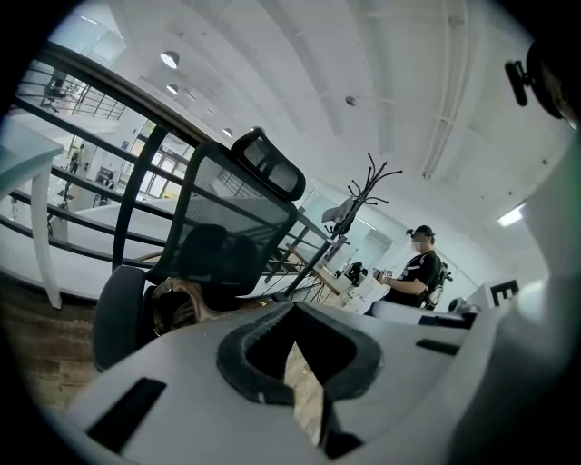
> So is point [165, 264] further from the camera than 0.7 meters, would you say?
no
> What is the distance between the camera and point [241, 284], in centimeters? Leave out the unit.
60.7
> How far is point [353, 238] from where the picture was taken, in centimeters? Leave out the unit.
395.4
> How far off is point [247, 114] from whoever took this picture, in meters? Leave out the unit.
3.584
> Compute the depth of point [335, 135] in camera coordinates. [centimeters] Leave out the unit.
314.6
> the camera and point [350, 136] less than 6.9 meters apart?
yes
